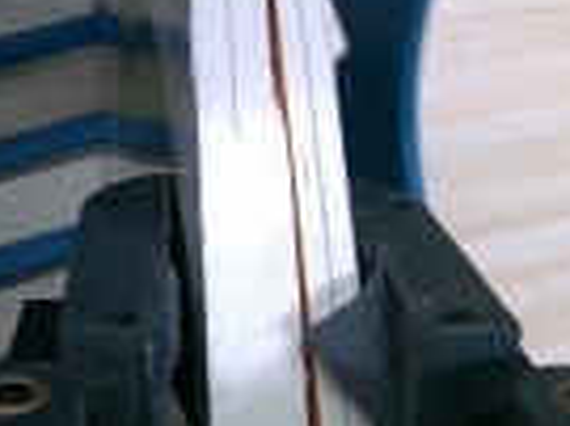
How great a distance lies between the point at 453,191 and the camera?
0.23 metres

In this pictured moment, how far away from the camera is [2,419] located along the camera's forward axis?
0.07m

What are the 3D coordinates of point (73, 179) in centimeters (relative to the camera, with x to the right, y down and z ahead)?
(-4.9, -0.8, 20.7)

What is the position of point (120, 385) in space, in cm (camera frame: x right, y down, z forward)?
(-1.4, 1.5, 7.7)

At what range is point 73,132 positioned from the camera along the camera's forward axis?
20.8 centimetres

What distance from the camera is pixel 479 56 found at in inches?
9.64

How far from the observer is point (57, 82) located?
21.0 cm

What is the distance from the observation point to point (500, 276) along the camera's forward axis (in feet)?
0.76

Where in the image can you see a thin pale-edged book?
(247, 23)

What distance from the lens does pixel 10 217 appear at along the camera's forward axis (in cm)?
20.1

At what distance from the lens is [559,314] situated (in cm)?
23.5

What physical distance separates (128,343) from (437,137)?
6.70 inches
